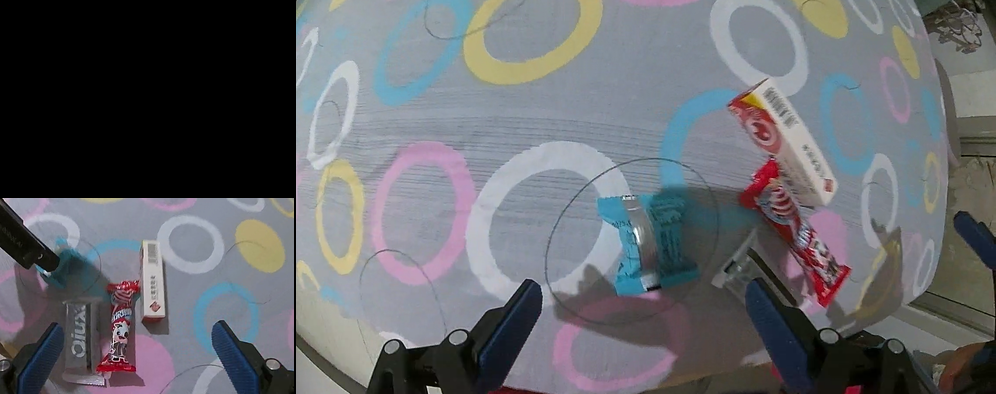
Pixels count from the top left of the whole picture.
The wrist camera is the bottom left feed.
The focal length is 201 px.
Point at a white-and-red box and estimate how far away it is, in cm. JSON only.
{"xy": [152, 283], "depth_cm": 23.0}
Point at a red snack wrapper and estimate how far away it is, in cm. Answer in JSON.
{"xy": [119, 328], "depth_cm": 20.2}
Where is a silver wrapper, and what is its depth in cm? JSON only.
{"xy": [79, 341], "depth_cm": 20.9}
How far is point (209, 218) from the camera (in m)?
0.32
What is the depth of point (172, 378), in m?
0.21
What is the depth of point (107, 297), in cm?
25.0
